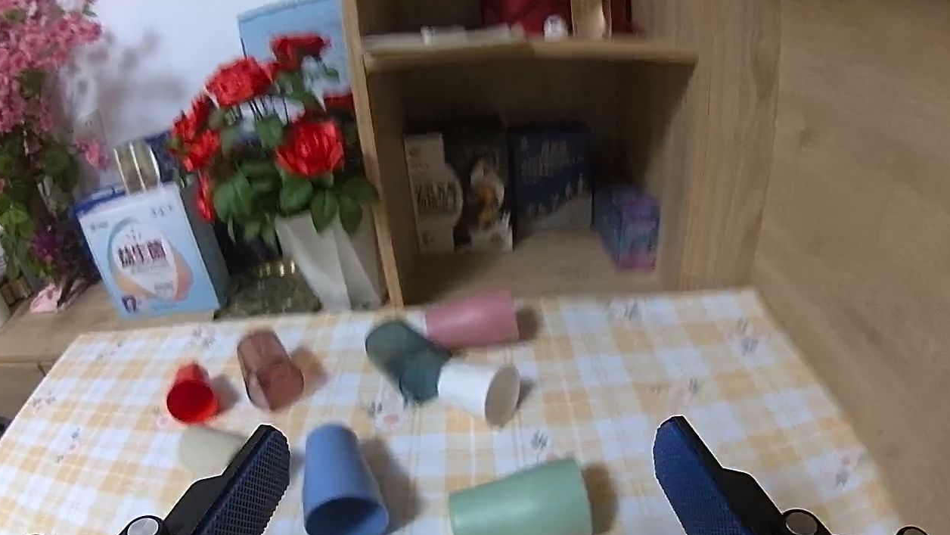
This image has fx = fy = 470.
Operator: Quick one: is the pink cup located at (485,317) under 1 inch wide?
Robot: No.
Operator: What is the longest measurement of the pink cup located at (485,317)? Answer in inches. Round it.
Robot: 4 inches.
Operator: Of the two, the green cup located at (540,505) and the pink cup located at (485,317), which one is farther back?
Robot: The pink cup.
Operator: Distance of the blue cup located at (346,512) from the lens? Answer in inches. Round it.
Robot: 15 inches.
